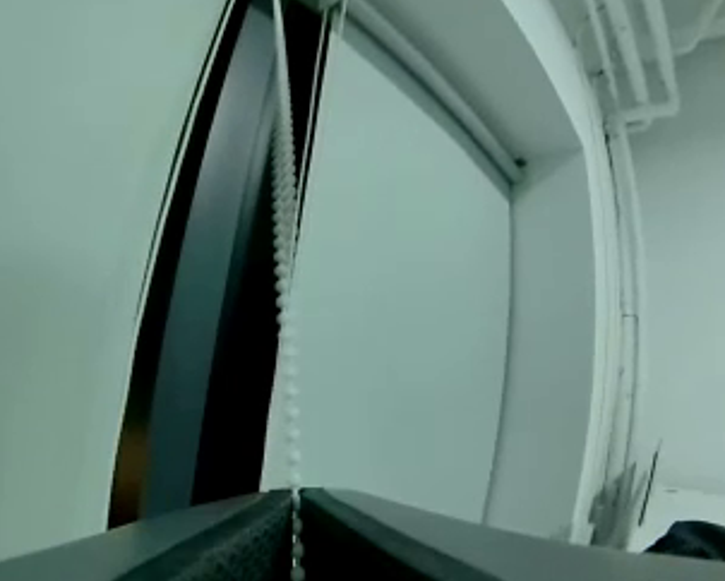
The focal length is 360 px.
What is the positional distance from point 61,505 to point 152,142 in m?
0.351

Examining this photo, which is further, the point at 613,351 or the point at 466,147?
the point at 613,351

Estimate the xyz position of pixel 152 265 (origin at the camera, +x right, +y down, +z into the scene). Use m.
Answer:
(-0.191, -0.026, 0.297)

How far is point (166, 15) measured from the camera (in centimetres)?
31.5

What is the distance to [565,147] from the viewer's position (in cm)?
90.8

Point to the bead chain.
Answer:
[286, 306]

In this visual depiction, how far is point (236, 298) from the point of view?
1.341 ft

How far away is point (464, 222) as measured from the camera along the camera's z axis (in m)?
0.768

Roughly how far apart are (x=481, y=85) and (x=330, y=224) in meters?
0.539

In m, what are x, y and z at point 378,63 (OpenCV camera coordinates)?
(0.040, -0.401, 0.598)

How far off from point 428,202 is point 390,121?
0.522 feet

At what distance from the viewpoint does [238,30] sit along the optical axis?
423 mm

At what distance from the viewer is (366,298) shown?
20.40 inches

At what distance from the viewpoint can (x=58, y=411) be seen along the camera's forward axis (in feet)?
0.731

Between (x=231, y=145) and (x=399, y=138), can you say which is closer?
(x=231, y=145)

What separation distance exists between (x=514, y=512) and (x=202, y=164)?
3.157 feet

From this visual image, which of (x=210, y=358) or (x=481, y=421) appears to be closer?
(x=210, y=358)

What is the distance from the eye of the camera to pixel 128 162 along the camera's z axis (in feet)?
0.931
